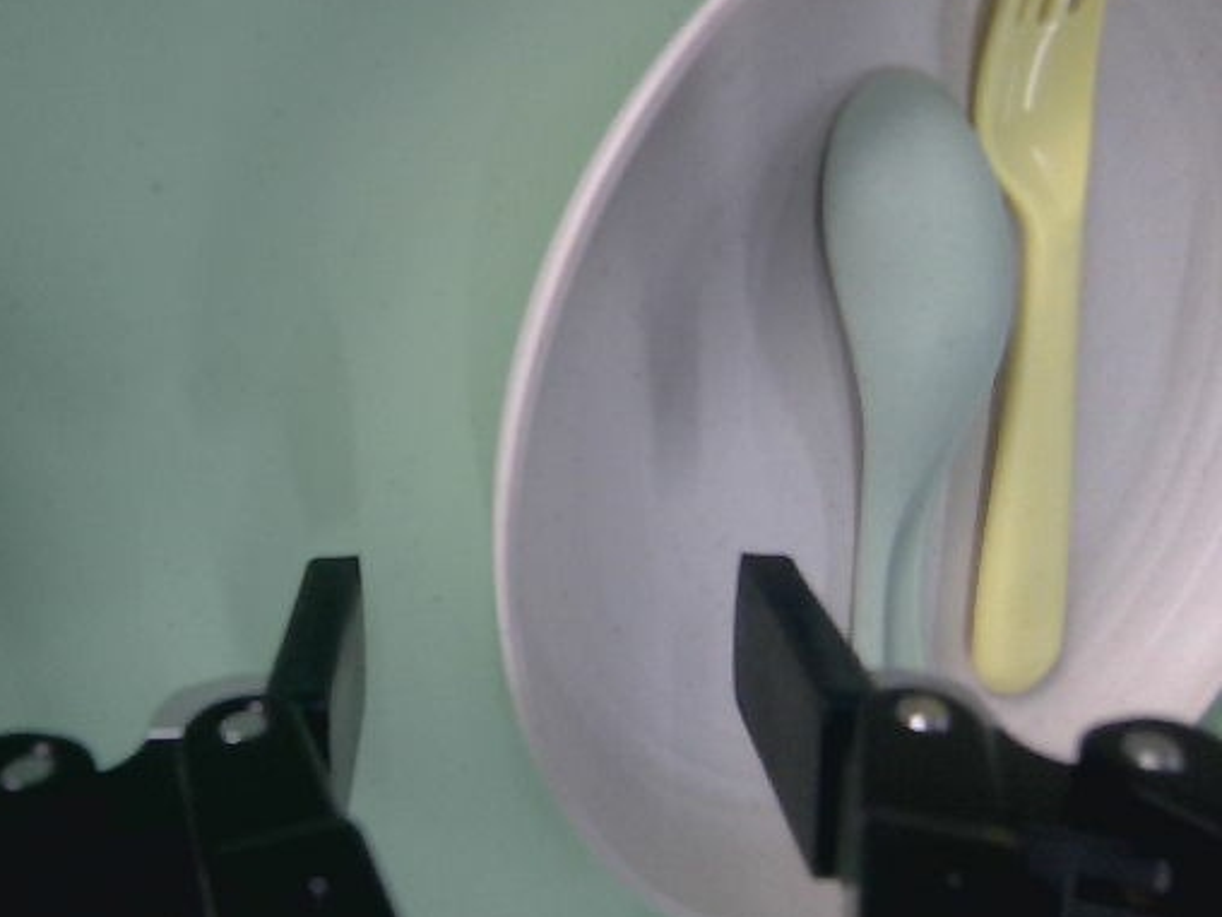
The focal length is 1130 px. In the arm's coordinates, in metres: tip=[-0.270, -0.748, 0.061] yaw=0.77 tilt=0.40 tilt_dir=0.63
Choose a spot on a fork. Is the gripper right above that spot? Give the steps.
Fork: pixel (1037, 66)
Going straight down, the gripper lands at: (517, 585)
Offset right in the picture ≈ 0.104 m
Offset up in the picture ≈ 0.075 m
Picture right, in the arm's axes = (cos(yaw), sin(yaw)) = (cos(0.77), sin(0.77)) = (0.718, 0.696)
Picture up, in the arm's axes = (-sin(yaw), cos(yaw)) = (-0.696, 0.718)
Move = offset right · picture right + offset up · picture up = 0.104 · (0.718, 0.696) + 0.075 · (-0.696, 0.718) = (0.022, 0.126) m
New position = tip + move = (-0.270, -0.748) + (0.022, 0.126) = (-0.248, -0.622) m
Length of the move = √(0.022² + 0.126²) = 0.128 m
Lined up (within 0.02 m)? 0.128 ≥ 0.02, so no
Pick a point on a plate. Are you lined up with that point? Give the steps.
Plate: pixel (679, 436)
Going straight down, the gripper lands at: (517, 585)
Offset right in the picture ≈ 0.037 m
Offset up in the picture ≈ 0.014 m
Picture right, in the arm's axes = (cos(yaw), sin(yaw)) = (cos(0.77), sin(0.77)) = (0.718, 0.696)
Picture up, in the arm's axes = (-sin(yaw), cos(yaw)) = (-0.696, 0.718)
Move = offset right · picture right + offset up · picture up = 0.037 · (0.718, 0.696) + 0.014 · (-0.696, 0.718) = (0.017, 0.036) m
New position = tip + move = (-0.270, -0.748) + (0.017, 0.036) = (-0.253, -0.712) m
Length of the move = √(0.017² + 0.036²) = 0.040 m
Lined up (within 0.02 m)? 0.040 ≥ 0.02, so no
